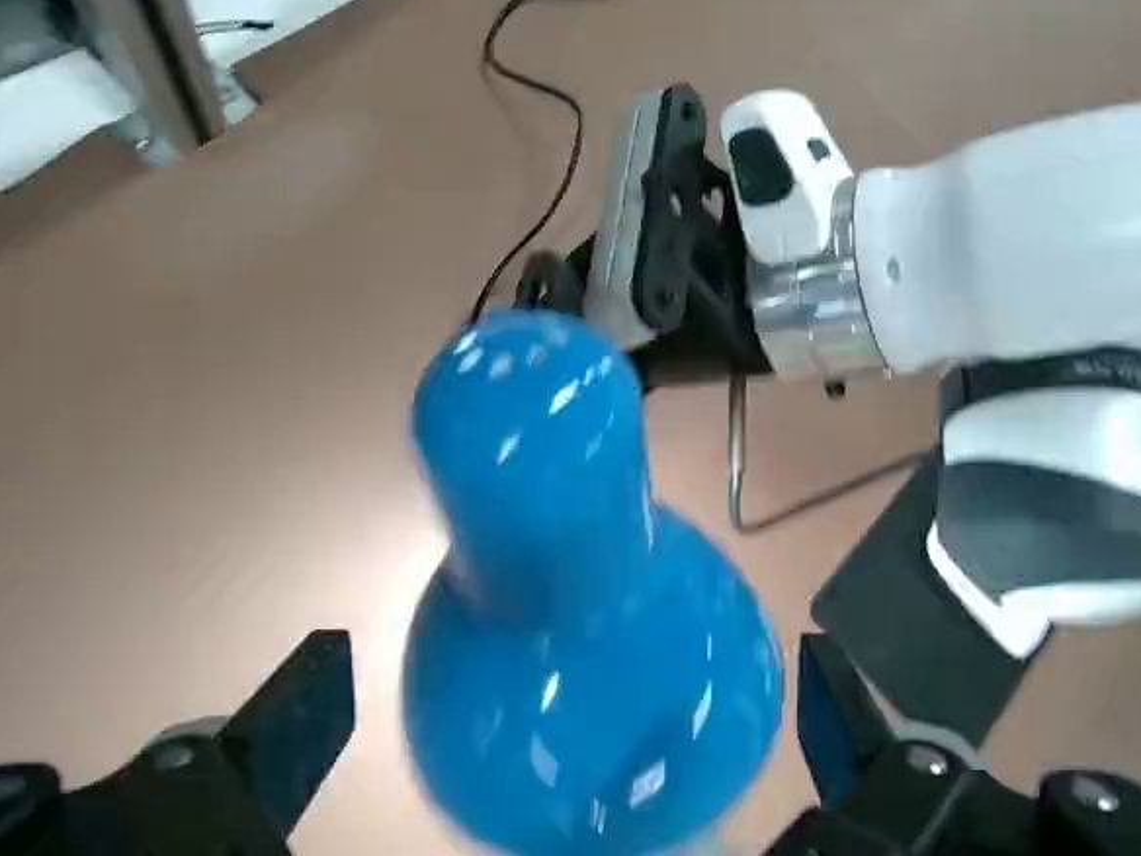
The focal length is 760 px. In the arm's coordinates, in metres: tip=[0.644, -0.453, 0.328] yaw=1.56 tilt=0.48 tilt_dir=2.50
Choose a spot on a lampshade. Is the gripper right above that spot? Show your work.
Lampshade: pixel (579, 604)
Where the gripper would land: (580, 643)
Offset right in the image ≈ -0.002 m
Offset up in the image ≈ 0.008 m
Image right, in the arm's axes = (cos(yaw), sin(yaw)) = (cos(1.56), sin(1.56)) = (0.011, 1.000)
Image up, in the arm's axes = (-sin(yaw), cos(yaw)) = (-1.000, 0.011)
Move = offset right × image right + offset up × image up = -0.002 × (0.011, 1.000) + 0.008 × (-1.000, 0.011) = (-0.008, -0.002) m
Target = tip + move = (0.644, -0.453) + (-0.008, -0.002) = (0.636, -0.455) m
Distance to move = √((-0.008)² + (-0.002)²) = 0.008 m
Lined up (within 0.02 m)? 0.008 < 0.02, so yes
